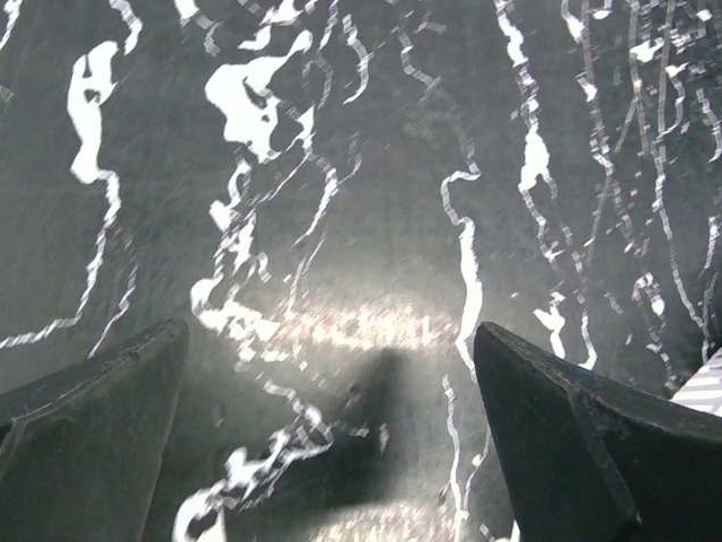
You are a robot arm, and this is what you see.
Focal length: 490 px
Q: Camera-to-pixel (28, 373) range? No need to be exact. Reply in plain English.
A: It's about 14 centimetres away.
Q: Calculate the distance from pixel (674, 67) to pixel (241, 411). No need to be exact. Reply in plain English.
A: Looks like 27 centimetres.
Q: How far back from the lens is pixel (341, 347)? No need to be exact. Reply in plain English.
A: I'd estimate 17 centimetres.
